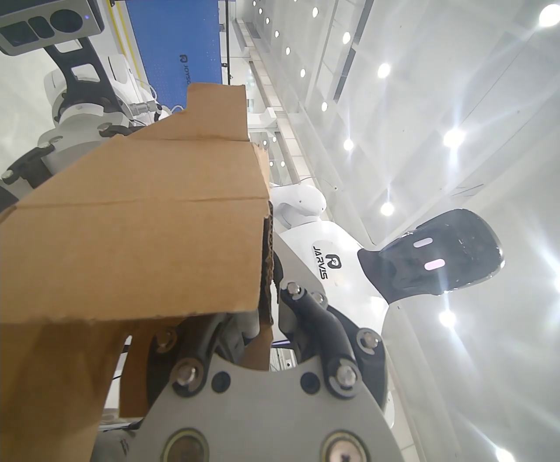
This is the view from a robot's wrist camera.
Question: Which one is closer to the lens, the spot at (x=358, y=125) or the spot at (x=475, y=409), in this image? Use a full sentence.
Answer: Between the spot at (x=475, y=409) and the spot at (x=358, y=125), the nearer to the camera turns out to be the spot at (x=475, y=409).

Question: please estimate depth for the spot at (x=445, y=149)
Use a full sentence.
Answer: Measured from the camera, the spot at (x=445, y=149) is 10.5 ft away.

Question: Would the spot at (x=467, y=197) be farther from the viewpoint than the spot at (x=383, y=169)? True or false?
Answer: False.

Question: Any idea how far the spot at (x=467, y=197) is from the spot at (x=454, y=57)? Use a full sentence.
Answer: From the spot at (x=467, y=197) to the spot at (x=454, y=57) it is 6.9 ft.

Question: How much further away from here is the spot at (x=454, y=57) than the spot at (x=225, y=345)? Use a full sentence.
Answer: Along the depth axis, the spot at (x=454, y=57) lies beyond the spot at (x=225, y=345) by 8.8 ft.

Question: Can you estimate how far the spot at (x=445, y=149) is from the spot at (x=225, y=345)? Use a full sentence.
Answer: The actual distance between the spot at (x=225, y=345) and the spot at (x=445, y=149) is close to 14.7 ft.

